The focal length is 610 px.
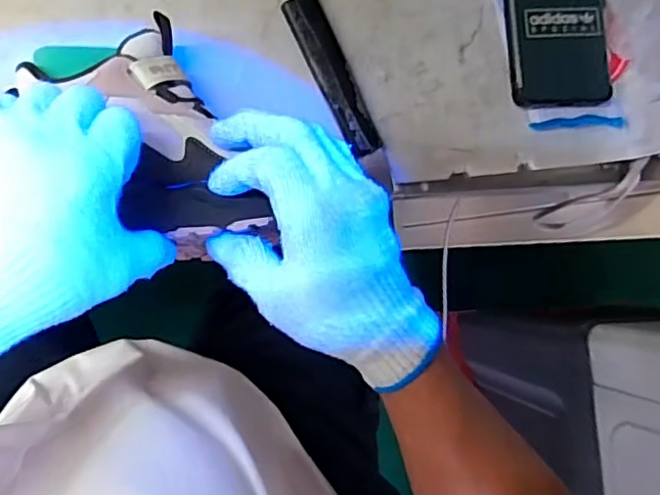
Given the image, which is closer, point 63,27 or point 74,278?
point 74,278

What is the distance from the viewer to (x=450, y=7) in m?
0.500

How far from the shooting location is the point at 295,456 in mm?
491

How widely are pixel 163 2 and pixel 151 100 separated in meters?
0.109

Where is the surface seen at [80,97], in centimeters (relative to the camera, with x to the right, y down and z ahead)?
(-13.7, -8.2, 31.0)

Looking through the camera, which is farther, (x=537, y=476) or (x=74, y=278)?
(x=537, y=476)

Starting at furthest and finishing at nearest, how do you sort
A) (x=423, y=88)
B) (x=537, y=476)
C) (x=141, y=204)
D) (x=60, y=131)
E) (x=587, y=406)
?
1. (x=587, y=406)
2. (x=423, y=88)
3. (x=537, y=476)
4. (x=141, y=204)
5. (x=60, y=131)

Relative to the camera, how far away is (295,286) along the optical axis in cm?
34.4

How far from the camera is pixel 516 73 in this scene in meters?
0.499

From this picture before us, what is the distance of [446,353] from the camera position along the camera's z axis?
37.8cm

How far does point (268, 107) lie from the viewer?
17.93 inches

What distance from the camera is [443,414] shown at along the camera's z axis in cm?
37.6

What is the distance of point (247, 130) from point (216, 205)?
1.90 inches

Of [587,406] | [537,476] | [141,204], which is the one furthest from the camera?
[587,406]

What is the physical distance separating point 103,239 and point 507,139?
0.336m

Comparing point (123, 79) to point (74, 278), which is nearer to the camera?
point (74, 278)

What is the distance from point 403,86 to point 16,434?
398 mm

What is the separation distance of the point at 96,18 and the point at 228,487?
0.333 m

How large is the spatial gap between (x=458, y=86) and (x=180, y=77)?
0.227m

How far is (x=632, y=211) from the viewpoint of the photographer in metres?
0.633

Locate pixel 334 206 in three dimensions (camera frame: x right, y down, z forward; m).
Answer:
(0.000, -0.023, 0.329)

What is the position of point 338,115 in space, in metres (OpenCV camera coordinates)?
(0.004, -0.101, 0.459)

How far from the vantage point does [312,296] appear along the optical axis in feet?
1.113
